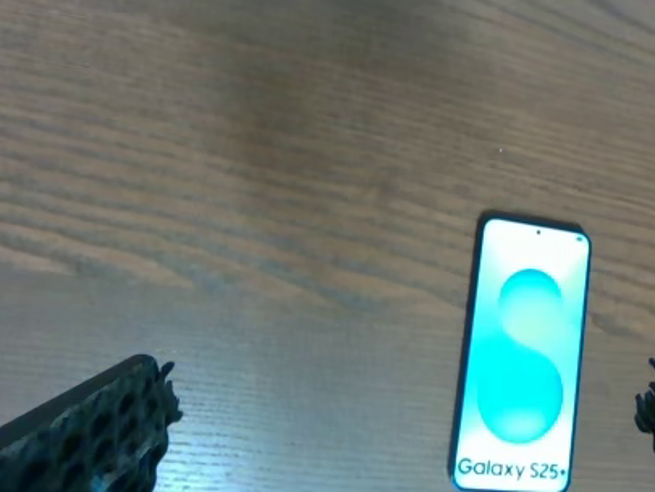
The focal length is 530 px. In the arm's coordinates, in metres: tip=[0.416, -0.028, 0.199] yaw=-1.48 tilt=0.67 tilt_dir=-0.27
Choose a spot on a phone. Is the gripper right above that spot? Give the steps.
Phone: at (516, 405)
Spot straight below the gripper: (301, 318)
Gap right in the image ≈ 0.125 m
Gap up in the image ≈ -0.050 m
Image right, in the arm's axes = (cos(yaw), sin(yaw)) = (cos(-1.48), sin(-1.48)) = (0.091, -0.996)
Image up, in the arm's axes = (-sin(yaw), cos(yaw)) = (0.996, 0.091)
Move = gap right * image right + gap up * image up = 0.125 * (0.091, -0.996) + (-0.050) * (0.996, 0.091) = (-0.038, -0.129) m
Goal = tip + move = (0.416, -0.028) + (-0.038, -0.129) = (0.378, -0.157) m
Length of the move = sqrt((-0.038)^2 + (-0.129)^2) = 0.134 m
Lined up (within 0.02 m)? 0.134 >= 0.02, so no
